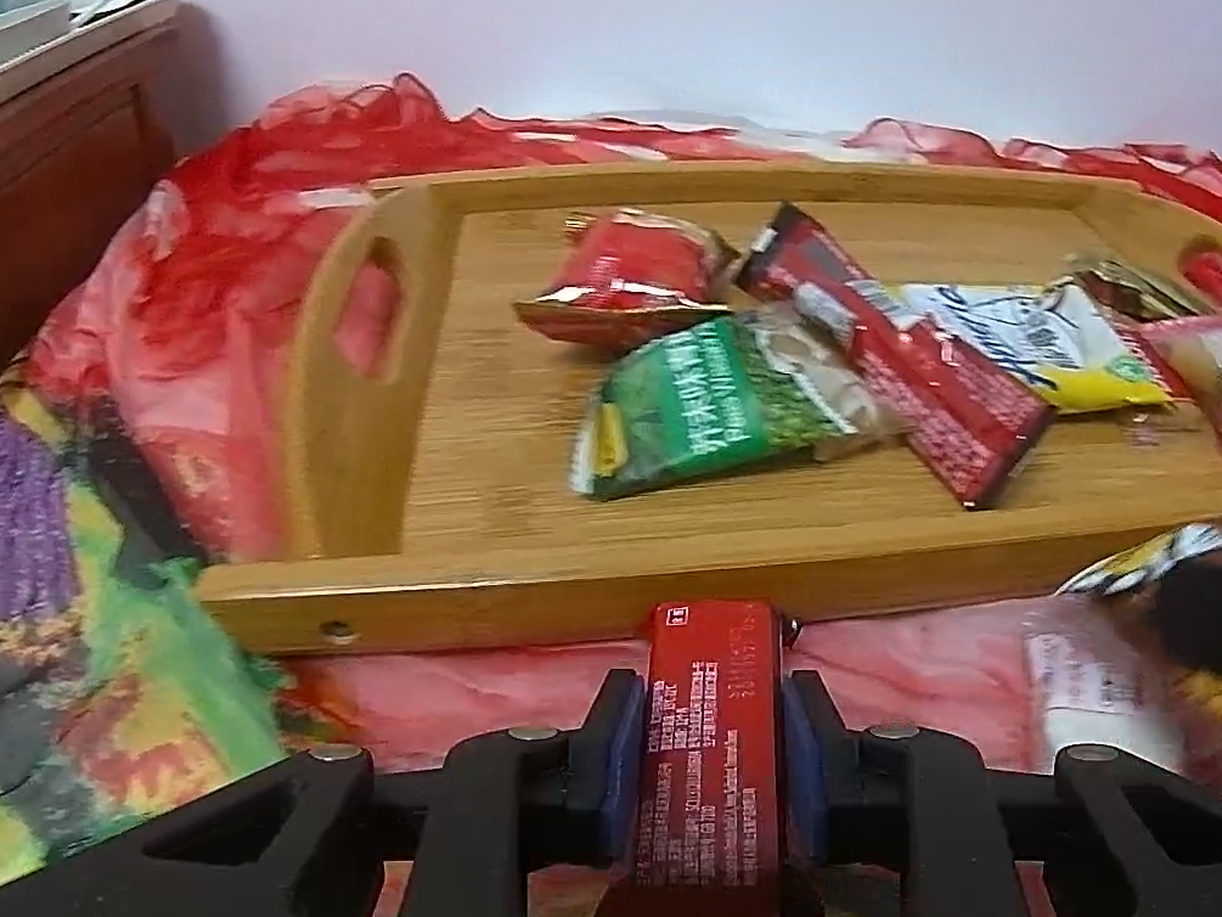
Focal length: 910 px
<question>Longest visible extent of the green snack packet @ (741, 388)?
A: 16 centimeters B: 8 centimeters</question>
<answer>B</answer>
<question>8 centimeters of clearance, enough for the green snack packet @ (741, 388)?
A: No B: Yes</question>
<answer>B</answer>
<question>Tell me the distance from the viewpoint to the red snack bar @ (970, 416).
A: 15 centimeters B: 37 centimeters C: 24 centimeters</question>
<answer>C</answer>
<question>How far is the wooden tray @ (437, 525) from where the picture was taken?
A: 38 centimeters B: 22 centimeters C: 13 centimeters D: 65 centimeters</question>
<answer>B</answer>
